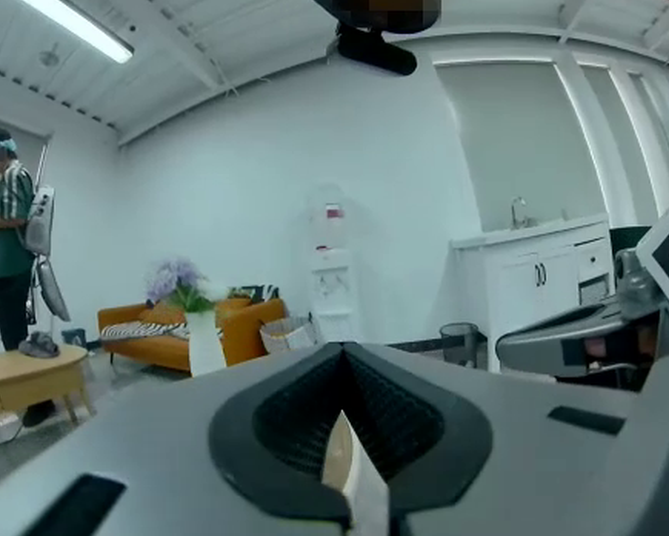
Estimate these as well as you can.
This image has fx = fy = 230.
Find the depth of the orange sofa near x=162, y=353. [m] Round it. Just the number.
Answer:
1.40
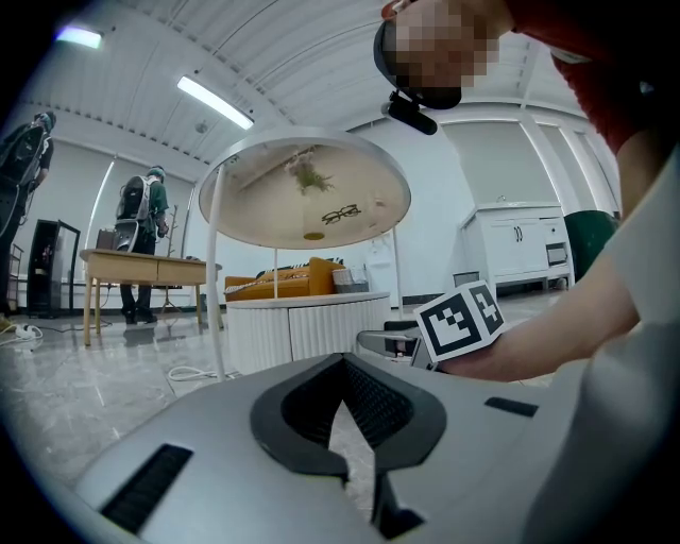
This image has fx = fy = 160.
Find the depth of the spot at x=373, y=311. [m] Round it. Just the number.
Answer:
0.30
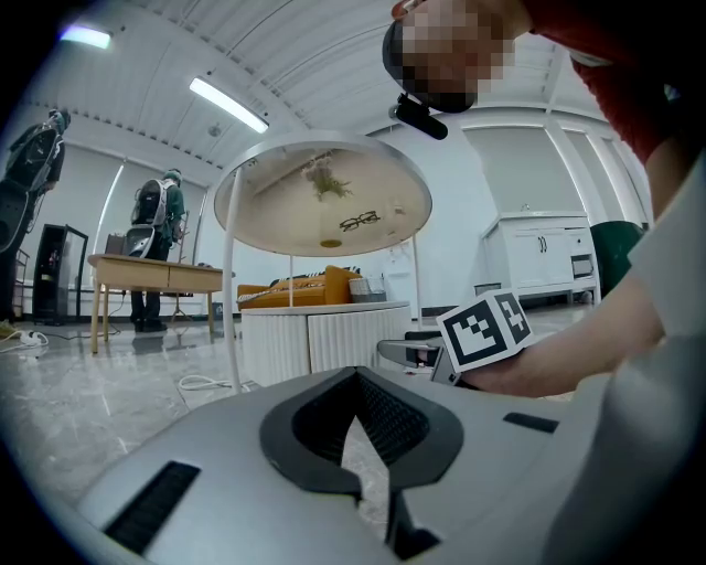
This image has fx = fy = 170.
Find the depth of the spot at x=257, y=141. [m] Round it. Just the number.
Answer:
2.12
